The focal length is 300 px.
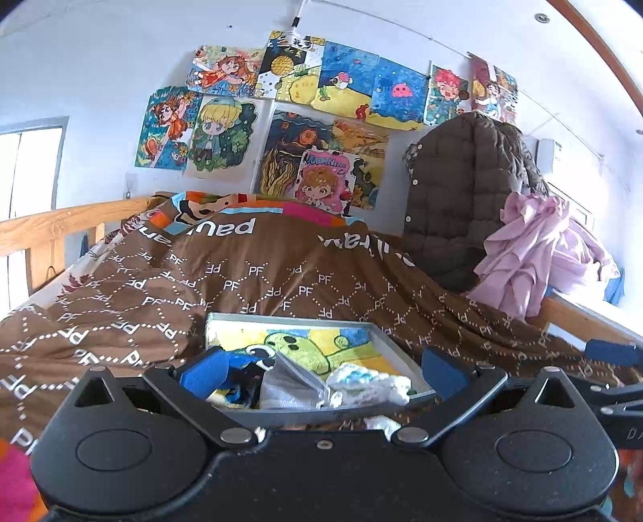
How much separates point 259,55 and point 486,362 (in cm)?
135.3

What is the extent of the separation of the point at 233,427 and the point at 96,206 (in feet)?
2.414

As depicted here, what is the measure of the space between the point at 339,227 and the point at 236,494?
85.1 centimetres

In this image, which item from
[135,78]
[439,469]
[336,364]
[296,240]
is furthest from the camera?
[135,78]

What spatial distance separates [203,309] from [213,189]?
0.753 metres

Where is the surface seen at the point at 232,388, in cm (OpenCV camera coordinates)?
(-11.9, 14.4, 35.5)

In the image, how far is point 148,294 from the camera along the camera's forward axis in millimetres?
443

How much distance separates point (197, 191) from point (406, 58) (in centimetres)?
113.7

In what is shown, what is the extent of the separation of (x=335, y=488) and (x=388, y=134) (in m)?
1.357

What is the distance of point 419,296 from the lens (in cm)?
70.8

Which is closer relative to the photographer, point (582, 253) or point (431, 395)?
point (431, 395)

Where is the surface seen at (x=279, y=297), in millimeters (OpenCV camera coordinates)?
(-99, 44, 636)

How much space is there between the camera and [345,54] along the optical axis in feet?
3.497

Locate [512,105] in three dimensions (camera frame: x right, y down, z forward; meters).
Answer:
(1.057, -0.970, 1.241)

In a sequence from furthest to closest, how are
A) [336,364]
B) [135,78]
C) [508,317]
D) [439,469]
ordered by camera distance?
[135,78] > [508,317] > [336,364] > [439,469]

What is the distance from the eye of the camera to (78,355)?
0.753 feet

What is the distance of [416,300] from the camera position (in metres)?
0.698

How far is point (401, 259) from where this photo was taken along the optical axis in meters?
0.797

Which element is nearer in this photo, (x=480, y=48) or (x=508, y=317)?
(x=508, y=317)

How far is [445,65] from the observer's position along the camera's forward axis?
3.752 ft

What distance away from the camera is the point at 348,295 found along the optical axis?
2.376 ft

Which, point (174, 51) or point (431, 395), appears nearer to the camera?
point (431, 395)

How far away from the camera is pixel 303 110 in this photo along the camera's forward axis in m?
1.108
